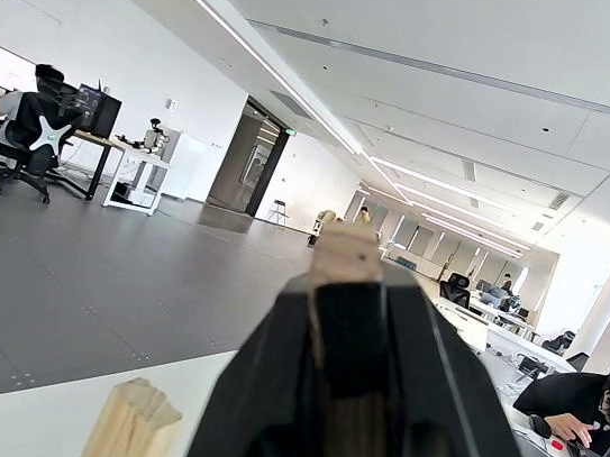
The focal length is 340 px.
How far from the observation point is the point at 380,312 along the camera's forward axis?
0.06m

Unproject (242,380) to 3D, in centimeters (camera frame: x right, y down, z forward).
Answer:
(-1.2, 2.8, 6.1)

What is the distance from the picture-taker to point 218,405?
0.06 m

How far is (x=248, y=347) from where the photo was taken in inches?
2.63

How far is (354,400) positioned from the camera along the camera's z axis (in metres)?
0.06

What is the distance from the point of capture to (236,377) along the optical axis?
62 millimetres

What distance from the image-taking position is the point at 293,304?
0.07m

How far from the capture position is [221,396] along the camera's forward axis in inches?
2.37

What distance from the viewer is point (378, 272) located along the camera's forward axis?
65 millimetres

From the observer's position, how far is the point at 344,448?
2.59 inches
